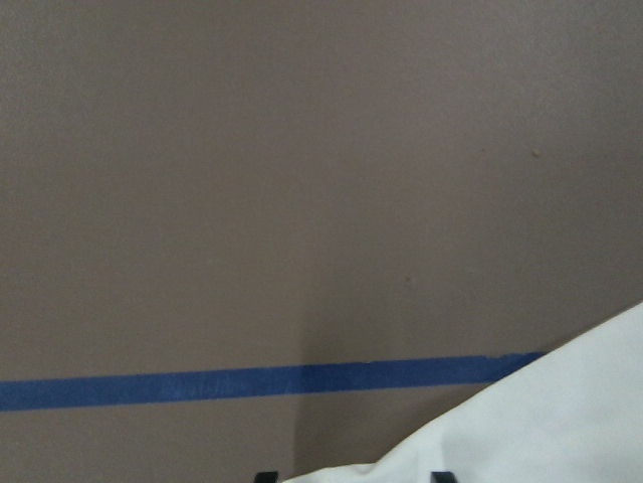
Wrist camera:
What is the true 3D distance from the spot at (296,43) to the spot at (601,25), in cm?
Approx. 12.4 centimetres.
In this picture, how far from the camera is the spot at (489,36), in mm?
Approx. 184 millimetres.
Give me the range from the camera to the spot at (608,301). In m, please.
Approx. 0.179 metres.
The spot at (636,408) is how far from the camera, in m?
Approx. 0.174 metres.
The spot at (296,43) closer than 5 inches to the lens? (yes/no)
No.
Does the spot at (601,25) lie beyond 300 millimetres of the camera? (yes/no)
No.
